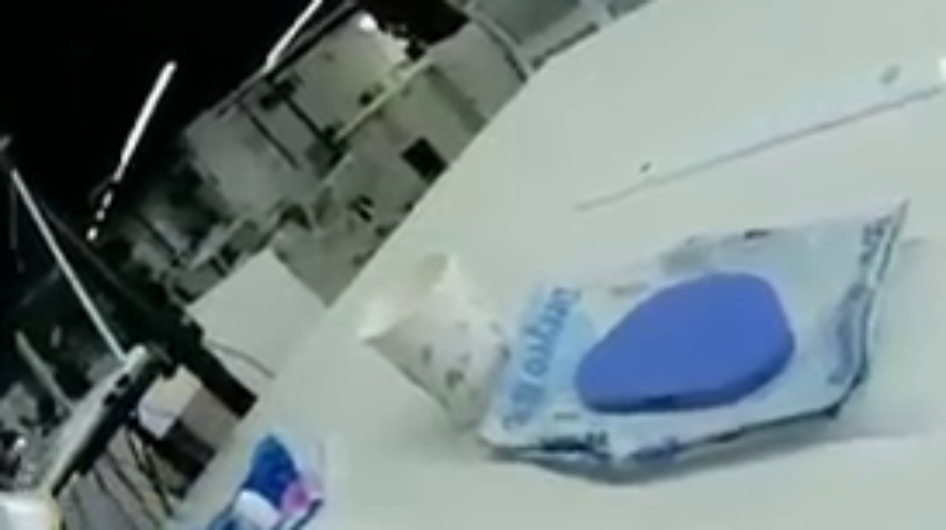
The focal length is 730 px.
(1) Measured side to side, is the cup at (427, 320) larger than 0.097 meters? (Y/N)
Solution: N
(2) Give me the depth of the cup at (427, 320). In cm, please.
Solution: 37.8
